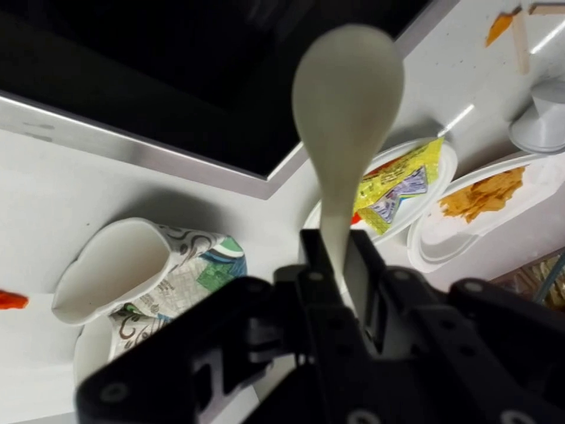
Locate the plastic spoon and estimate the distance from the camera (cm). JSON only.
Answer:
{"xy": [347, 96], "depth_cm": 16.1}

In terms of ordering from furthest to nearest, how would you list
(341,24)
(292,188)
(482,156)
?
(482,156)
(292,188)
(341,24)

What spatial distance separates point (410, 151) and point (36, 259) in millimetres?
266

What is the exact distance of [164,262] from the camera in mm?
234

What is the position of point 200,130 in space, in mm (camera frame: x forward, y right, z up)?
(243, -46, 46)

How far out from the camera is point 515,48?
0.316 metres

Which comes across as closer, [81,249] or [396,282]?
[396,282]

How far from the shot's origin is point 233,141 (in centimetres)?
26.2

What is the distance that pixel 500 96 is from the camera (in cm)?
36.0

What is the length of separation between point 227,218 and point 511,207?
1.334 ft

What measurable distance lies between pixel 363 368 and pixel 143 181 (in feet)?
0.646

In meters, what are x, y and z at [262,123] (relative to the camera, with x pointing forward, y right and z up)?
(0.262, -0.013, 0.054)

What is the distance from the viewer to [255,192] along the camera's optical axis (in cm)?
30.5

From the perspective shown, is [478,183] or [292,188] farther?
[478,183]

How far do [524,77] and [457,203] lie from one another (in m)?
0.151

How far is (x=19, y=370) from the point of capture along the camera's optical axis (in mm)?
350

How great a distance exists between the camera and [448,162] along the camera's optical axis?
0.373 meters

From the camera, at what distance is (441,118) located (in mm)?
343
